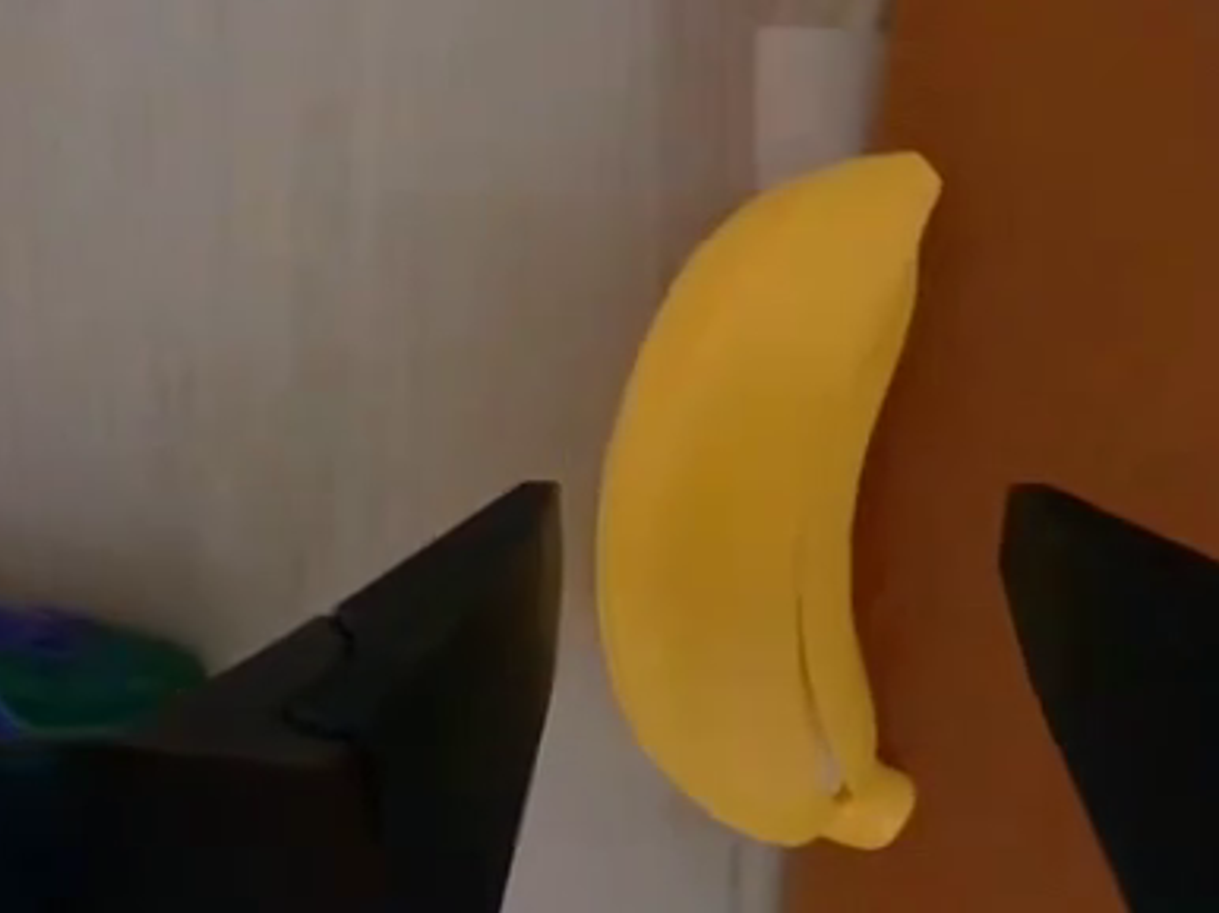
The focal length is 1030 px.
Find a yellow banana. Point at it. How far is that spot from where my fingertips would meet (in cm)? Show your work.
Where the fingertips would meet: pixel (790, 544), depth ≈ 11.0 cm
Yellow banana: pixel (768, 355), depth ≈ 12.5 cm
Forward = object depth − fingertip depth = 12.5 − 11.0 = 1.5 cm
Right of the fingertips ≈ -0.1 cm
Down from the fingertips ≈ -2.0 cm
Straight-line distance = √(forward² + right² + down²) = √(1.5² + (-0.1)² + (-2.0)²) = 2.5 cm
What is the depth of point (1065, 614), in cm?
9.2
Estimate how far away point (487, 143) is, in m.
0.140
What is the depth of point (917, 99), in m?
0.146
